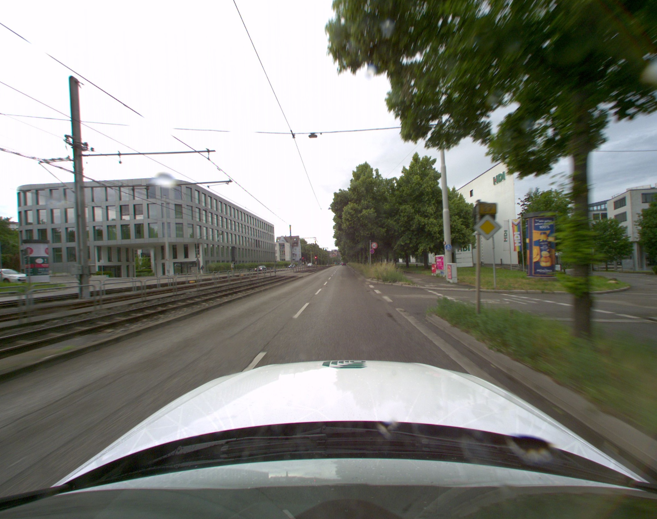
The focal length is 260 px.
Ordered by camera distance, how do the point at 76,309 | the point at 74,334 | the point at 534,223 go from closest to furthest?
the point at 74,334, the point at 76,309, the point at 534,223

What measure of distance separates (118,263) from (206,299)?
182 feet

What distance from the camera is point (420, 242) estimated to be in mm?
28294

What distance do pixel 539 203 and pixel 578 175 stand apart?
44330 mm

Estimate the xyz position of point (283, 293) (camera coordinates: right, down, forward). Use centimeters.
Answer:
(-231, 177, 1403)

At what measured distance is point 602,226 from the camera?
55200 mm

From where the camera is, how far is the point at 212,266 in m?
49.6

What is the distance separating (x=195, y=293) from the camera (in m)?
15.7

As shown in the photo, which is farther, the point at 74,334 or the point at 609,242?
the point at 609,242

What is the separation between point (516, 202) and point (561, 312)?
44.9 metres

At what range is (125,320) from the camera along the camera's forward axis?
26.8ft

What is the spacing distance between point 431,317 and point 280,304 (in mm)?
5686

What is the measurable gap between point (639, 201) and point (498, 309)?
82.7 metres

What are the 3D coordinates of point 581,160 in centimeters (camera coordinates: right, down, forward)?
(368, -142, 368)

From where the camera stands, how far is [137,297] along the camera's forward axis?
545 inches

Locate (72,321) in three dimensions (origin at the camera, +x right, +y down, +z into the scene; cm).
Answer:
(-818, 195, 889)

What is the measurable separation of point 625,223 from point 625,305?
3164 inches

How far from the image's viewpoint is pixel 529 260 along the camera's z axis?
15342 mm

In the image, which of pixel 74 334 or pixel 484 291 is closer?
pixel 74 334

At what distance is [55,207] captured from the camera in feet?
165

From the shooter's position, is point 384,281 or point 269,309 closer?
point 269,309

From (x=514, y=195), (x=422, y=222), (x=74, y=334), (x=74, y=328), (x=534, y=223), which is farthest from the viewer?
(x=514, y=195)

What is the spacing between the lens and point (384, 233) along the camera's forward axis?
94.0ft
